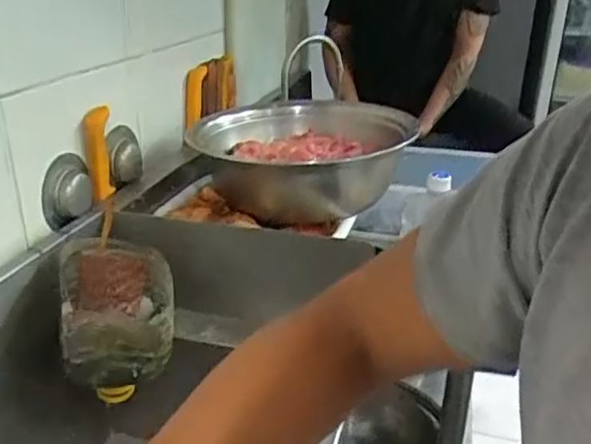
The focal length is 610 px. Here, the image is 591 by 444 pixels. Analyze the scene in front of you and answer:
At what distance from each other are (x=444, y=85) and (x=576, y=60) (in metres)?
0.758

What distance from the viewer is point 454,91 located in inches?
62.46

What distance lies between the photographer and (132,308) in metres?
0.744

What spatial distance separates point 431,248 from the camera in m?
0.345

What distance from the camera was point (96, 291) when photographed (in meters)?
0.742

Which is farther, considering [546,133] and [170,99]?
[170,99]

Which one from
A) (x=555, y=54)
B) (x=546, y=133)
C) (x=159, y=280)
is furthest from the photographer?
(x=555, y=54)

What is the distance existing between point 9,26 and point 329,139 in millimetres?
520

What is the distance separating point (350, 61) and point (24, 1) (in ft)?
2.691

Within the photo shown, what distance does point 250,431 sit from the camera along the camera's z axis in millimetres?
378

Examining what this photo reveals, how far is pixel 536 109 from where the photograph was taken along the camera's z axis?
201.1 centimetres

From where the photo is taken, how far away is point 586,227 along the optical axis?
0.248 metres

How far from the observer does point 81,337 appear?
2.258 ft

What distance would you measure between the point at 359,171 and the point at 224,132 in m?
0.269

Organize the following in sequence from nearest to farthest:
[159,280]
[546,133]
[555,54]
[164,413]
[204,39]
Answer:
[546,133] < [159,280] < [164,413] < [204,39] < [555,54]

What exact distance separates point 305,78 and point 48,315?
3.403 feet

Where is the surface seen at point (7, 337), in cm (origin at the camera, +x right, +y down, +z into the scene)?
(-33.2, 13.3, 70.4)

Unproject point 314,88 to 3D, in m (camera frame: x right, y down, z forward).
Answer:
(0.052, -0.372, 1.695)

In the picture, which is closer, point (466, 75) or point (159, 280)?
point (159, 280)

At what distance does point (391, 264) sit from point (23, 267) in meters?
0.491

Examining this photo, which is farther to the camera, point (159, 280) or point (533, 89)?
point (533, 89)

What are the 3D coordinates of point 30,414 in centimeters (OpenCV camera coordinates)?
(-34.1, 24.8, 78.4)

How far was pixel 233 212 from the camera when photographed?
91.7cm
